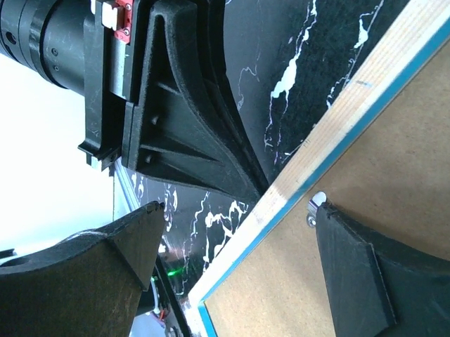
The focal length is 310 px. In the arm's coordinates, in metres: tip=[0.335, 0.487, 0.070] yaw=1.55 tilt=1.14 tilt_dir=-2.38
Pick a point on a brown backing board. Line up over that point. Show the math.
Brown backing board: pixel (440, 175)
Going straight down, the gripper lands at: (286, 198)
Offset right in the image ≈ 0.074 m
Offset up in the image ≈ 0.023 m
Image right, in the arm's axes = (cos(yaw), sin(yaw)) = (cos(1.55), sin(1.55)) = (0.021, 1.000)
Image up, in the arm's axes = (-sin(yaw), cos(yaw)) = (-1.000, 0.021)
Move = offset right × image right + offset up × image up = 0.074 × (0.021, 1.000) + 0.023 × (-1.000, 0.021) = (-0.021, 0.074) m
Goal = tip + move = (0.335, 0.487) + (-0.021, 0.074) = (0.314, 0.561) m
Length of the move = √((-0.021)² + 0.074²) = 0.077 m
Already lined up (within 0.02 m)? 0.077 ≥ 0.02, so no
